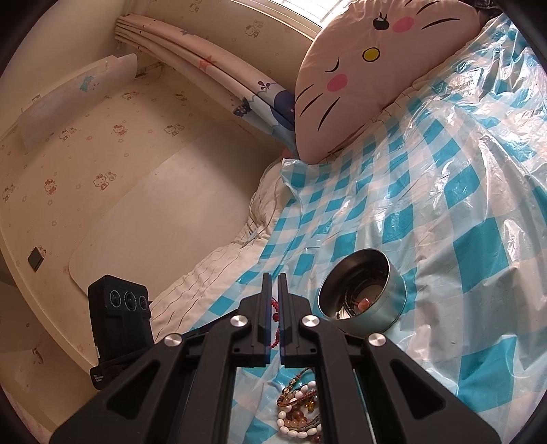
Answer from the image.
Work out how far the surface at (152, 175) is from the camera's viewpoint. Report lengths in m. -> The surface at (152, 175) sits about 0.90m away.
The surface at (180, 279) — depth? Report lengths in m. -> That's 0.66m.
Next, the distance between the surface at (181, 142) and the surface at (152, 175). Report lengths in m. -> Close to 0.29m.
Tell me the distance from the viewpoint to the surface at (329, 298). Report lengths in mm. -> The depth is 251mm.
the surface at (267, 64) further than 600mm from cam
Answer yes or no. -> yes
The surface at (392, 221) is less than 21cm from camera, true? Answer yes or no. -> no
